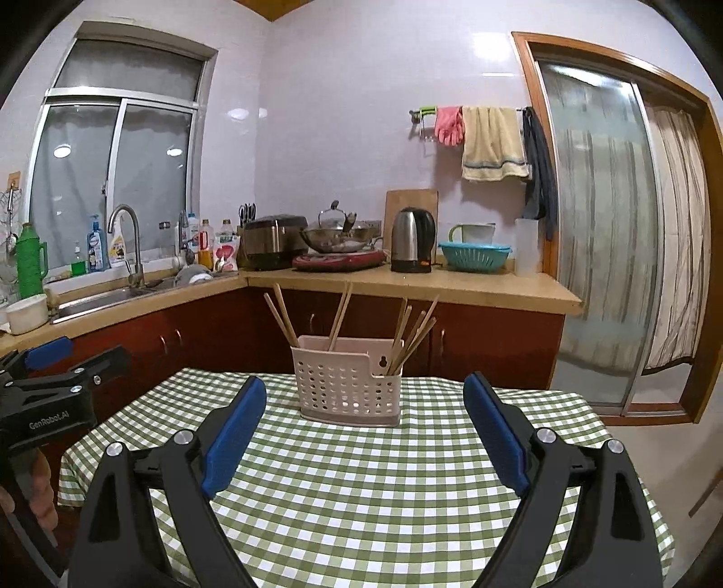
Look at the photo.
how far is the perforated utensil holder at (x=347, y=388) from the green checked tablecloth at (x=362, y=475) in real life
a. 147 millimetres b. 295 millimetres c. 588 millimetres

a. 147 millimetres

distance from camera to the perforated utensil holder at (x=347, y=388)?
a. 446 millimetres b. 213 millimetres

a. 446 millimetres

In terms of depth, which comes first from the camera: point (x=357, y=88) or the green checked tablecloth at (x=362, y=475)?
a. the green checked tablecloth at (x=362, y=475) b. point (x=357, y=88)

a. the green checked tablecloth at (x=362, y=475)

Guess how far point (x=377, y=134) is from the lens.
a. 2658 millimetres b. 1236 millimetres

b. 1236 millimetres

Say the depth of point (x=305, y=80).
a. 943 millimetres b. 1322 millimetres

b. 1322 millimetres

Point (x=215, y=287) or point (x=337, y=142): which one is farther away from the camera?
a. point (x=215, y=287) b. point (x=337, y=142)

b. point (x=337, y=142)

Tell me the distance between the camera and point (x=560, y=158).
a. 1061 millimetres b. 556 millimetres c. 2025 millimetres

a. 1061 millimetres

